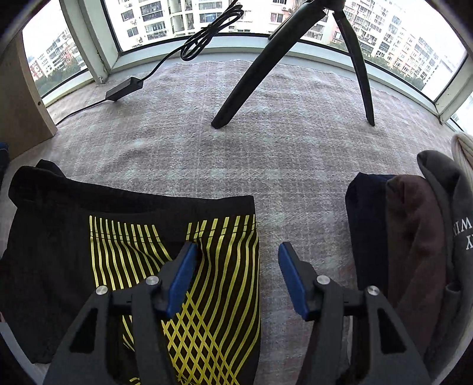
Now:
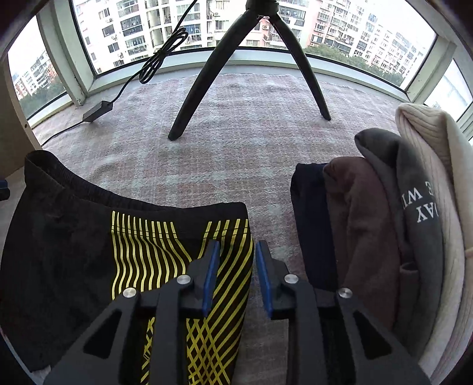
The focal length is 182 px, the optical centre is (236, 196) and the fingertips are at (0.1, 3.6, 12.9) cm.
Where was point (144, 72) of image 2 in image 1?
[186, 49]
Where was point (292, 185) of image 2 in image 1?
[349, 193]
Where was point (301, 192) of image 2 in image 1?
[359, 202]
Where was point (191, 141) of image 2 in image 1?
[239, 131]
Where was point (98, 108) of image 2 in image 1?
[125, 85]
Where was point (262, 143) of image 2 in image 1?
[315, 143]
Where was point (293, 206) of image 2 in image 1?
[348, 216]
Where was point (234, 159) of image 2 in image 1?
[288, 157]
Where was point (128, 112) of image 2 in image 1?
[161, 92]
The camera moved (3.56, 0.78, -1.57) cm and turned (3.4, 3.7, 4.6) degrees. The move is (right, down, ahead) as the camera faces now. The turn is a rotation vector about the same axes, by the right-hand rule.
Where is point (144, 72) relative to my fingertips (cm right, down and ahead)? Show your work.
In image 1: (186, 49)
Lens distortion: too large to triangulate
Estimated depth ≈ 13.9 cm
Right of the camera ≈ -9.7 cm
Down from the camera ≈ -12.9 cm
Offset = (right, down, depth) − fingertips = (-9.7, -12.9, 13.9) − (0.1, 3.6, 12.9) = (-9.8, -16.5, 1.0) cm
Would closing now pinch that exact spot? no
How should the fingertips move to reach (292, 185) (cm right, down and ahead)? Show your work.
In image 1: (349, 193)
Lens distortion: too large to triangulate
Estimated depth ≈ 15.5 cm
Right of the camera = (x − centre x) × depth ÷ focal length = (292 − 236) × 15.5 ÷ 182 = 4.8 cm
Down from the camera = (y − centre y) × depth ÷ focal length = (185 − 196) × 15.5 ÷ 182 = -0.9 cm
Offset = (right, down, depth) − fingertips = (4.8, -0.9, 15.5) − (0.1, 3.6, 12.9) = (4.7, -4.5, 2.6) cm
Would closing now pinch that exact spot? no
